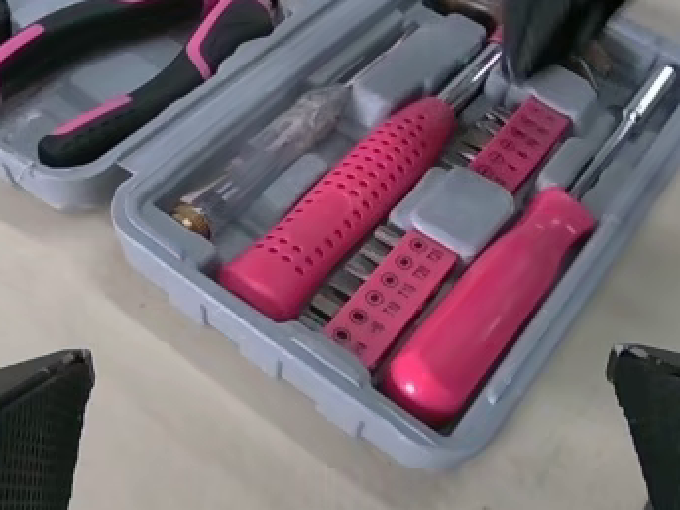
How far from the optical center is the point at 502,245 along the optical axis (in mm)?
222

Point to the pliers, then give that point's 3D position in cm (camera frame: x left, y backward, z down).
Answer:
(108, 34), at (7.8, -26.2, -7.4)

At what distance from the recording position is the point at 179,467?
0.611 ft

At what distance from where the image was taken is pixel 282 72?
257 mm

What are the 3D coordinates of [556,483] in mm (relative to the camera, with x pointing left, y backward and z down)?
(-57, -201, 60)

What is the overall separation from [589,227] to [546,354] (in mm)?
50

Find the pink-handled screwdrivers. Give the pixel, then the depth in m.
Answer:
[347,205], 0.227 m

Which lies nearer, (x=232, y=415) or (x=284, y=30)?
(x=232, y=415)

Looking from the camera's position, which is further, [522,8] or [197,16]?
[197,16]

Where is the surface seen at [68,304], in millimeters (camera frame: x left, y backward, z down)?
(76, -211, 14)

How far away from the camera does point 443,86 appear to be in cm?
27.7

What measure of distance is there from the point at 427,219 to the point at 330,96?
6.1cm

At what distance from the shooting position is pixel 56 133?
222 millimetres

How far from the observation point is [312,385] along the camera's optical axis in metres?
0.192

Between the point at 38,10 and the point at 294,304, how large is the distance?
0.481ft

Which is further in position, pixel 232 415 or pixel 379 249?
pixel 379 249

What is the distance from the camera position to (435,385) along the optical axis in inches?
7.48

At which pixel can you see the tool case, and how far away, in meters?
[254,326], 0.192 meters

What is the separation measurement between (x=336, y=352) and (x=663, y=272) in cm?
12.2

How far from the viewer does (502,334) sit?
0.205m
